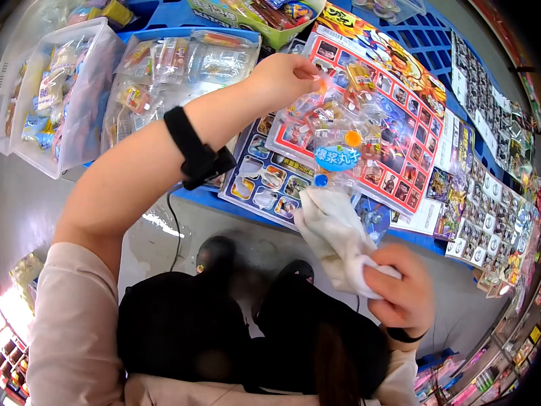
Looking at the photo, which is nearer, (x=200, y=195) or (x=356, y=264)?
(x=356, y=264)

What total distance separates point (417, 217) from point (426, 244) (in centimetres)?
10.6

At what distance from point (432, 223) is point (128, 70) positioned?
2.470 feet

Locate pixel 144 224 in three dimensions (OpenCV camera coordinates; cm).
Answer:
(-36.1, 6.1, 51.7)

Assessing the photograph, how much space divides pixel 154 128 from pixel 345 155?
0.824ft

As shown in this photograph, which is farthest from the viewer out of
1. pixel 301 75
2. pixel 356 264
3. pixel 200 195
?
pixel 200 195

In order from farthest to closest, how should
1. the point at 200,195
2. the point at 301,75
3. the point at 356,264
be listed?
1. the point at 200,195
2. the point at 301,75
3. the point at 356,264

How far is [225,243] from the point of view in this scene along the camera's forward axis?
1.706 feet

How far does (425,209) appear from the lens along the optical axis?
41.6 centimetres

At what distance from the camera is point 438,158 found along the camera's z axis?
0.38m

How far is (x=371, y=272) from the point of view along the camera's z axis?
5.96 inches

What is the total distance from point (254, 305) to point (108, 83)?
2.318ft

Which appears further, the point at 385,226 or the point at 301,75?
the point at 385,226

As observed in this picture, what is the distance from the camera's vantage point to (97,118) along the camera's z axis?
275 mm

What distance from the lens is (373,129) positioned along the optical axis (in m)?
0.31

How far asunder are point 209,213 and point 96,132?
1.148 feet

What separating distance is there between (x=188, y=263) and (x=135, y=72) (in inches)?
20.36

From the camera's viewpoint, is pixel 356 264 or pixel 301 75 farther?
pixel 301 75

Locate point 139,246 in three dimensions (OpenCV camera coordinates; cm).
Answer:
(-39.7, 13.1, 53.4)

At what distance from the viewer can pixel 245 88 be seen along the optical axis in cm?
17.7

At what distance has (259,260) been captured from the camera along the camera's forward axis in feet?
1.89

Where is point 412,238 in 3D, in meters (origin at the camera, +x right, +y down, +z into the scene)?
(0.366, 0.085, 0.435)

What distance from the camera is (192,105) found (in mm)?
166
